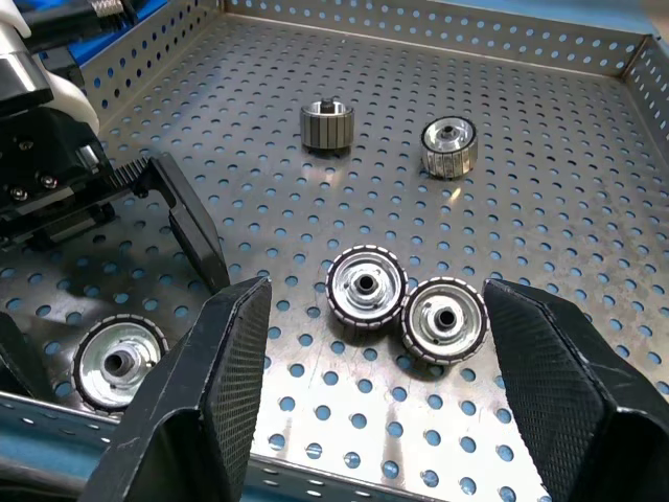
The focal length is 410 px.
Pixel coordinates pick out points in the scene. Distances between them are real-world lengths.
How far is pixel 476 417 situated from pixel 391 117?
0.764 feet

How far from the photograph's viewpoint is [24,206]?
160mm

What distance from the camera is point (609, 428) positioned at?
0.059 m

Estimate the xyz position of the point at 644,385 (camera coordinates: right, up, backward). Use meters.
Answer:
(0.048, -0.020, -0.062)

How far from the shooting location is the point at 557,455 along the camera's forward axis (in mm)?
70

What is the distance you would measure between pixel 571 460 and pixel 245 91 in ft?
1.086

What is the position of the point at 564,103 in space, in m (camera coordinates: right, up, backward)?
(0.209, 0.130, -0.361)

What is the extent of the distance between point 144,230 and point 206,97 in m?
0.145

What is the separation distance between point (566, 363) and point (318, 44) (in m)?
0.401

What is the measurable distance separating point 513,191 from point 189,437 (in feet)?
0.887

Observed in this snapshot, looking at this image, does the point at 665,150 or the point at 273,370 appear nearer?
the point at 273,370

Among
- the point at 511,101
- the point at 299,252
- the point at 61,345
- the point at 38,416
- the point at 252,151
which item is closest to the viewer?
the point at 38,416

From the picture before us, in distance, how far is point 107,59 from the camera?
0.913 ft

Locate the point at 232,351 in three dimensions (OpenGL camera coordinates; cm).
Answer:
(-1.7, -1.8, -7.2)

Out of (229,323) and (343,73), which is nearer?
(229,323)

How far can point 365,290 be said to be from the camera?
186mm

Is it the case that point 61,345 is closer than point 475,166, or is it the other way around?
point 61,345

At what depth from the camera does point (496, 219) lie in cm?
25.9

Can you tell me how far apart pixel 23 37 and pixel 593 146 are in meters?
0.359

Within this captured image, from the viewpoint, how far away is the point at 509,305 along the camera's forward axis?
0.303 feet

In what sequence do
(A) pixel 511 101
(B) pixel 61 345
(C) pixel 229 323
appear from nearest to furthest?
1. (C) pixel 229 323
2. (B) pixel 61 345
3. (A) pixel 511 101

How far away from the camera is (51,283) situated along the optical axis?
203mm

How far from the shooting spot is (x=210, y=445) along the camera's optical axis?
0.205 feet
